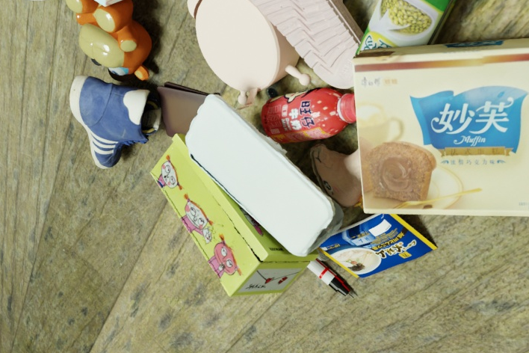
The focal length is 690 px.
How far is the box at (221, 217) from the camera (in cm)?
90.0
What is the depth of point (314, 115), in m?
0.78
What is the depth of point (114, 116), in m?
1.04
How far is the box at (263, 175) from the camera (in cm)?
83.0
